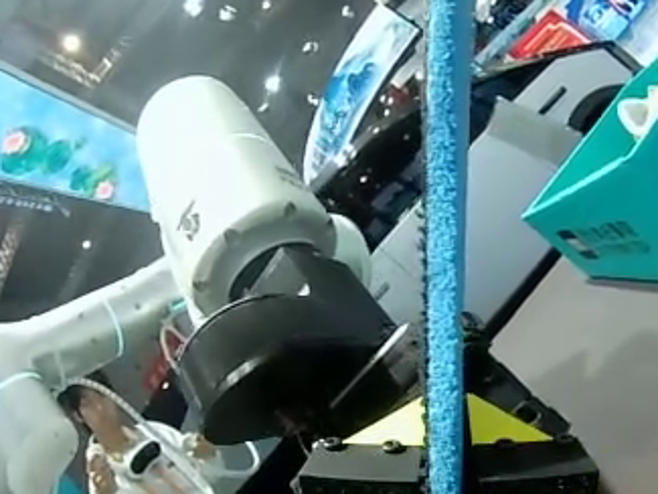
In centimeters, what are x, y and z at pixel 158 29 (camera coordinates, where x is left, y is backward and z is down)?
(249.8, -500.6, -283.3)

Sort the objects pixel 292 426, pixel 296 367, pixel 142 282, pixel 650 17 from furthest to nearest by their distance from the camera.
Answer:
1. pixel 650 17
2. pixel 142 282
3. pixel 292 426
4. pixel 296 367

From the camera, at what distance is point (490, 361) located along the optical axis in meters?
0.159

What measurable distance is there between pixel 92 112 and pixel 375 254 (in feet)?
15.512

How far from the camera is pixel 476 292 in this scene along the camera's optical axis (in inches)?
95.33

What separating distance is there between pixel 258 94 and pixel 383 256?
503.9 centimetres

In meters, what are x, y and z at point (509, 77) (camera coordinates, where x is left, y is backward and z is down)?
(-1.093, -2.405, -1.092)

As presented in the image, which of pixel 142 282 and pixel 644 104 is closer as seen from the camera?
pixel 644 104

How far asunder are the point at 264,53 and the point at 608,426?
6838mm

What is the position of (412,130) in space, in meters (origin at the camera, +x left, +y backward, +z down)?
(-0.509, -2.640, -0.746)

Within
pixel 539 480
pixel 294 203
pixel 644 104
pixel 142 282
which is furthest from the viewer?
pixel 142 282

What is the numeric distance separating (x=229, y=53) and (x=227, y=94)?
6390 millimetres

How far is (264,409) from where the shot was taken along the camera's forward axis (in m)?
0.162

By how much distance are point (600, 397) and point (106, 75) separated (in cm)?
629.3

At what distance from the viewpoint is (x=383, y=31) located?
642.0 centimetres

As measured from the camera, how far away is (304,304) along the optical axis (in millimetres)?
172

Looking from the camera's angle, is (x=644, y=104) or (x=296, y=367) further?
(x=644, y=104)

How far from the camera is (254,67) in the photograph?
20.630 ft

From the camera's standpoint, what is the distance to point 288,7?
19.219ft

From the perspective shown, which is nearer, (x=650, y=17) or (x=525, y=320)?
(x=525, y=320)

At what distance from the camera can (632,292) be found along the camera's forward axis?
1.269ft

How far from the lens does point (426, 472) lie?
75 millimetres

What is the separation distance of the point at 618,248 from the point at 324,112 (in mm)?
6813
